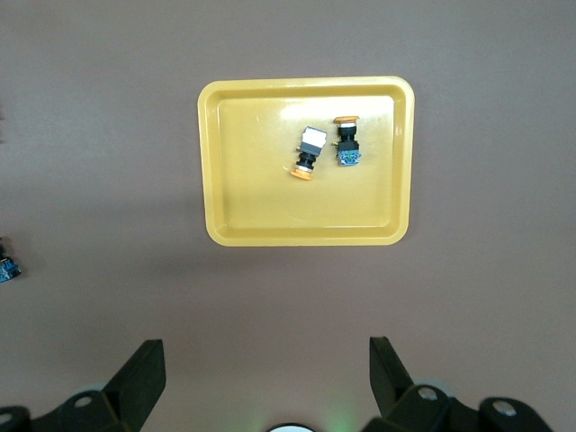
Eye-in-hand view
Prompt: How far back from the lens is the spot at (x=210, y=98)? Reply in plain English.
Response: Its depth is about 21.3 in.

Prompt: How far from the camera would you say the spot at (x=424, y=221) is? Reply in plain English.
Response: The camera is 23.0 in from the spot at (x=424, y=221).

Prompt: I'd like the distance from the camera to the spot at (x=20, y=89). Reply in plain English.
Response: Maybe 22.6 in.

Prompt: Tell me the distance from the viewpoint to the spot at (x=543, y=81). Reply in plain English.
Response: Somewhere near 20.7 in.

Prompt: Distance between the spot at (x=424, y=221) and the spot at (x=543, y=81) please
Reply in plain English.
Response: About 10.8 in.

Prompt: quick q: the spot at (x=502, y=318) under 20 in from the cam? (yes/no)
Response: no

